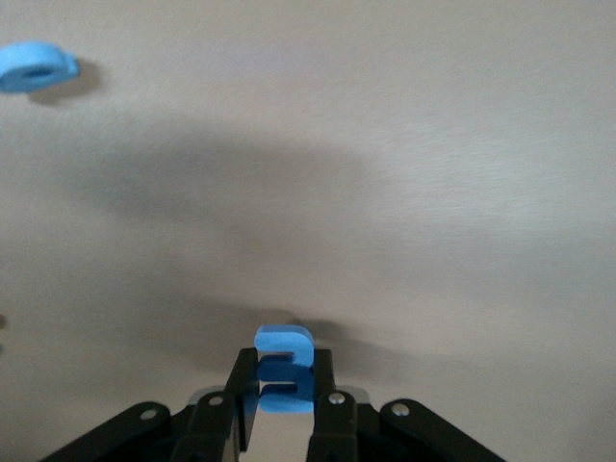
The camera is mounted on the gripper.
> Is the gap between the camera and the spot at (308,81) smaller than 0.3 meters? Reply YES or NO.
YES
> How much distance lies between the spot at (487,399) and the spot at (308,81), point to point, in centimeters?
17.0 centimeters
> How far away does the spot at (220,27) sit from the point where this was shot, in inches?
6.1 inches
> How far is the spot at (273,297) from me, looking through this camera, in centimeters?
17.3 centimeters
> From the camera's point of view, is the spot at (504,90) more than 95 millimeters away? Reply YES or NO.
YES
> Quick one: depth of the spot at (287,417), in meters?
0.181 meters
